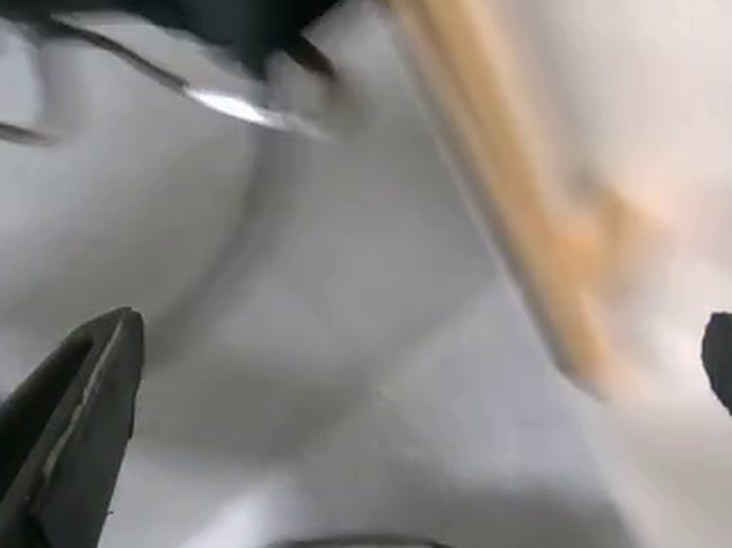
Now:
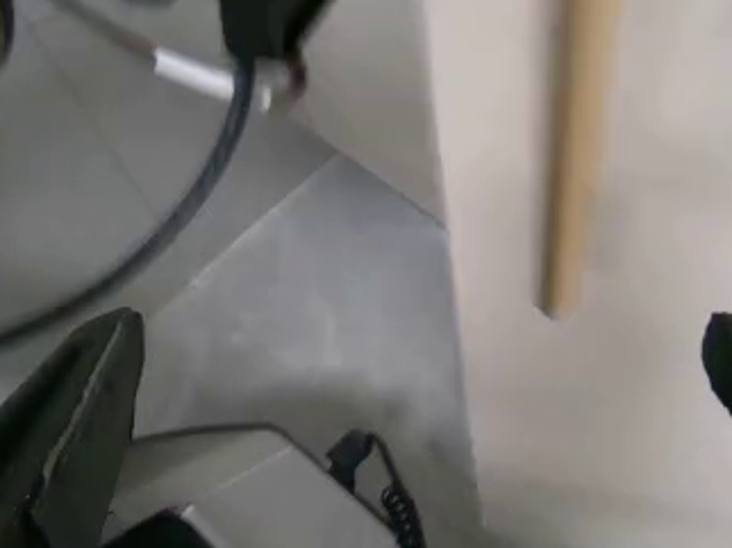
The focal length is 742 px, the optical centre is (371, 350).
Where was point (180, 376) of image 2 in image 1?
[380, 461]
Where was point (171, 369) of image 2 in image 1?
[373, 453]
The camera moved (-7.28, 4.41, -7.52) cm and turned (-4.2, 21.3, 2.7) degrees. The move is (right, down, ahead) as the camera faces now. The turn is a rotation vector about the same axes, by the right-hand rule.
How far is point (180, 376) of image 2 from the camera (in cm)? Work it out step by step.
In image 1: (380, 461)
Lens distortion: small
Without the rotation = (380, 461) rotated by (4.2, -21.3, -2.7) degrees = (98, 417)
Parallax in x = 98 - 180 = -82 px
Pixels from centre = 98 - 371 = -273 px
Depth = (focal length * move right - pixels from centre * move ahead) / parallax = (742 * (-7.28) - (-273) * (-7.52)) / (-82) = (-5401.76 - 2052.96) / (-82) = -7454.72 / (-82) = 90.9 cm
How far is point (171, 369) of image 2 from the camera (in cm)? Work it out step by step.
In image 1: (373, 453)
Lens distortion: small
Without the rotation = (373, 453) rotated by (4.2, -21.3, -2.7) degrees = (89, 409)
Parallax in x = 89 - 171 = -82 px
Pixels from centre = 89 - 371 = -282 px
Depth = (focal length * move right - pixels from centre * move ahead) / parallax = (742 * (-7.28) - (-282) * (-7.52)) / (-82) = (-5401.76 - 2120.64) / (-82) = -7522.4 / (-82) = 91.7 cm
